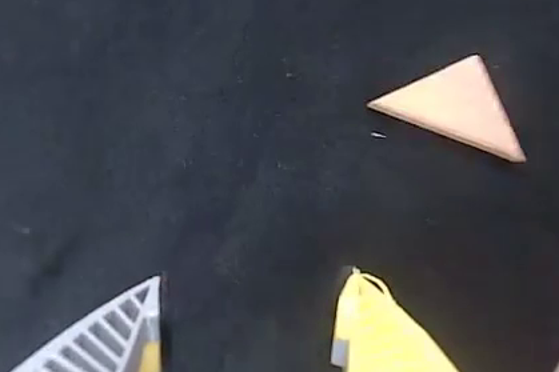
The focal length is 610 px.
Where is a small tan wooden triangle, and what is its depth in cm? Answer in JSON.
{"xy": [451, 106], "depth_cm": 17.6}
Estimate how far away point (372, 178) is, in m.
0.183
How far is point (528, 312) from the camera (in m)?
0.181
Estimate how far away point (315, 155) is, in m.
0.184
